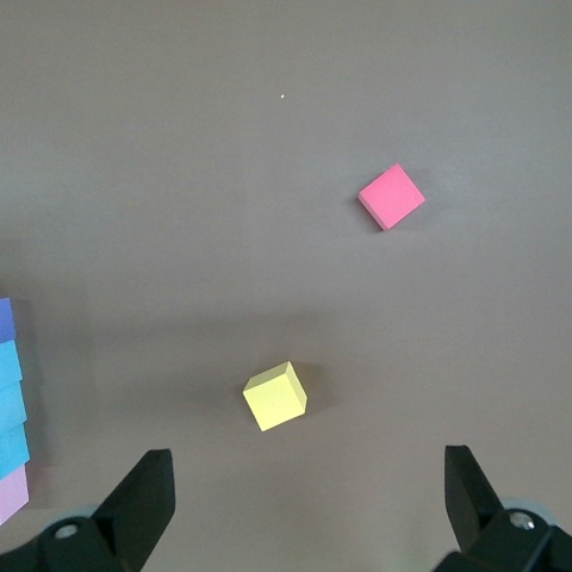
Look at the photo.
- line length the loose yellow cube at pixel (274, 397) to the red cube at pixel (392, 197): 0.297 m
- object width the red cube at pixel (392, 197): 0.065 m
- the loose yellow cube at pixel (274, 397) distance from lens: 0.599 m
